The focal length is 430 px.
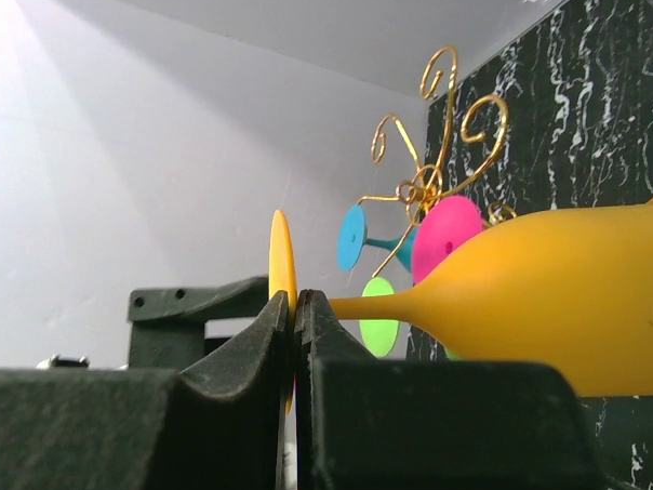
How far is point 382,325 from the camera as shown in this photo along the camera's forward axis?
0.399 meters

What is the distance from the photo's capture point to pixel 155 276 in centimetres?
83.2

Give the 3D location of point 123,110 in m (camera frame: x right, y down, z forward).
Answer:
(-0.407, -0.269, 0.845)

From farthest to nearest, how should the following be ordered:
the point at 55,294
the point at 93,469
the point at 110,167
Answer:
the point at 110,167, the point at 55,294, the point at 93,469

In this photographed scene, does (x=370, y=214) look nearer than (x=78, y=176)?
No

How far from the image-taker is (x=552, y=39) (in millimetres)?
710

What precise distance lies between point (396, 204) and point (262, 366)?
97.6 cm

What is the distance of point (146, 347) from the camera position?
0.281 m

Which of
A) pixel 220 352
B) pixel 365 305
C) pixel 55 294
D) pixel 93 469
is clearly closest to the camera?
pixel 93 469

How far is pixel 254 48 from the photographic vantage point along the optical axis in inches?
37.44

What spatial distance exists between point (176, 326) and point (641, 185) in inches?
21.92

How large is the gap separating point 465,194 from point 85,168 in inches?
29.38

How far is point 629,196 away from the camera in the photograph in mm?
534

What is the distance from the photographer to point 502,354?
15.8cm

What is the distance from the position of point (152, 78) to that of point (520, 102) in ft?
2.351

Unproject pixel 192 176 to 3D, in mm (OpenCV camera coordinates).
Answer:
(-276, -141, 876)

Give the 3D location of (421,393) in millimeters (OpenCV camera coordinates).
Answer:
(7, 11, 33)

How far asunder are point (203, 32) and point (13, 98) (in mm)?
394

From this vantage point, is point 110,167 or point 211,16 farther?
point 211,16

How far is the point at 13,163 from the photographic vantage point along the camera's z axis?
77.0 centimetres

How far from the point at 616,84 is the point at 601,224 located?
0.554 meters

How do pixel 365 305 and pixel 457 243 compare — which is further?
pixel 457 243

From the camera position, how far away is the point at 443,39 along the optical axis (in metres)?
0.870
